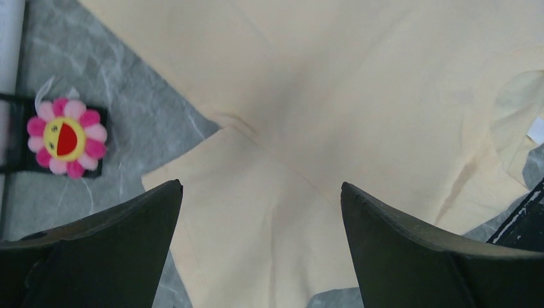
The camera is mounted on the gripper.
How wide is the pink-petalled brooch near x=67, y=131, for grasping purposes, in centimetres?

7.0 cm

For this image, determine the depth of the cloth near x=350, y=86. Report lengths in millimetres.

272 mm

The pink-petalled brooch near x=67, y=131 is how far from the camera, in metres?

0.243 m

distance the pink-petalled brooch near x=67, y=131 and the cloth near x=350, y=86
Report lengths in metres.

0.265 m

